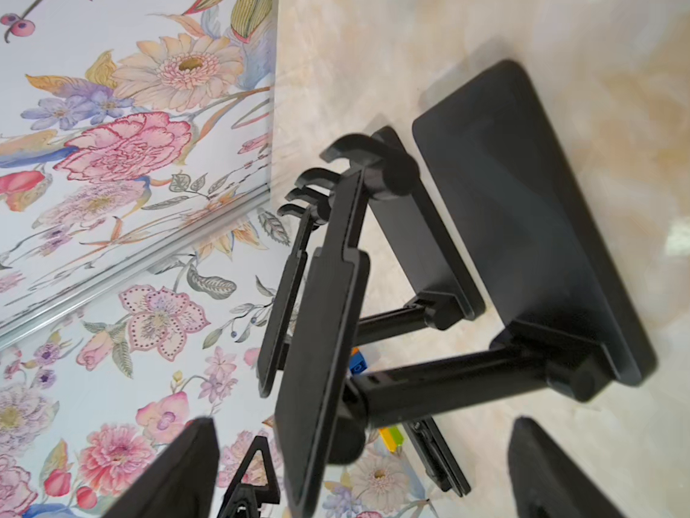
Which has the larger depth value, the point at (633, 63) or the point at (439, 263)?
Of the point at (633, 63) and the point at (439, 263), the one farther from the camera is the point at (439, 263).

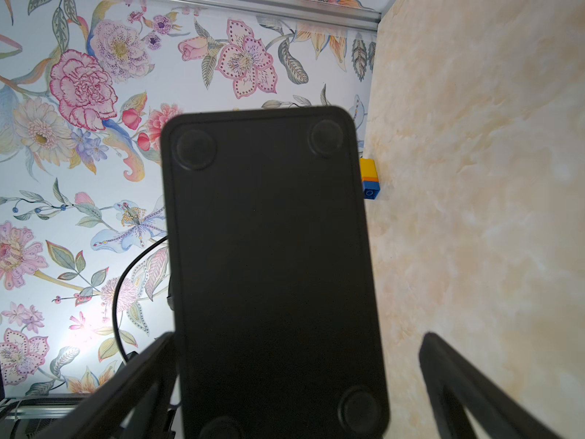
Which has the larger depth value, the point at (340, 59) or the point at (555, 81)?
Of the point at (340, 59) and the point at (555, 81), the one farther from the camera is the point at (340, 59).

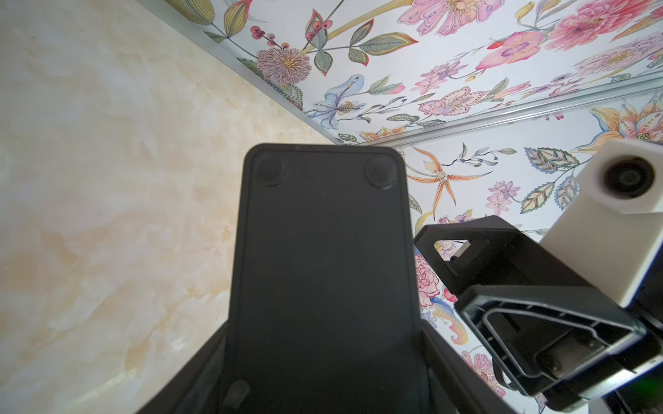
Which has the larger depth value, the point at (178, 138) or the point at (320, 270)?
Of the point at (178, 138) and the point at (320, 270), the one farther from the camera is the point at (178, 138).

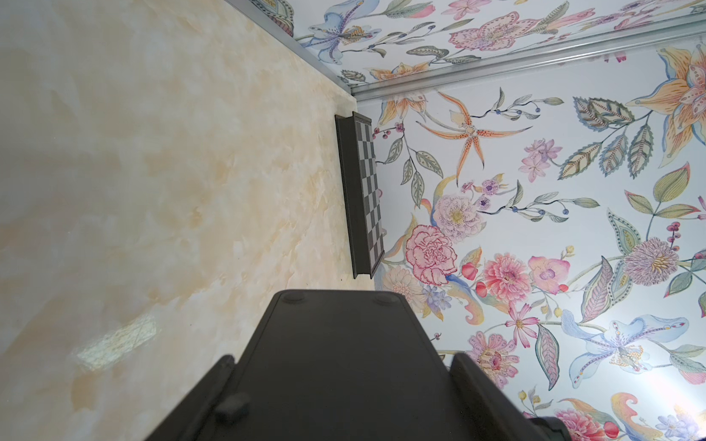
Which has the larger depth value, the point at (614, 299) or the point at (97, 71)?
Of the point at (614, 299) and the point at (97, 71), the one farther from the camera is the point at (614, 299).

